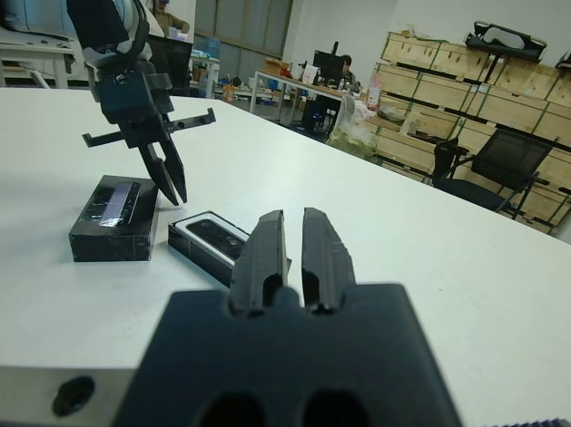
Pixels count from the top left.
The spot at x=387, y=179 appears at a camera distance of 60.7 cm.
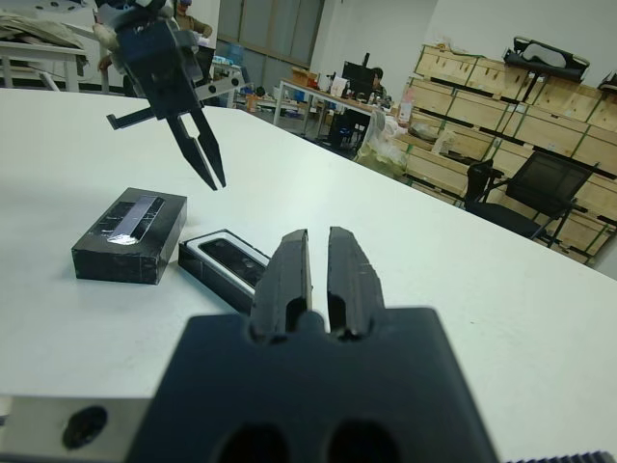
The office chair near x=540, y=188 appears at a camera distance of 211.0 cm.
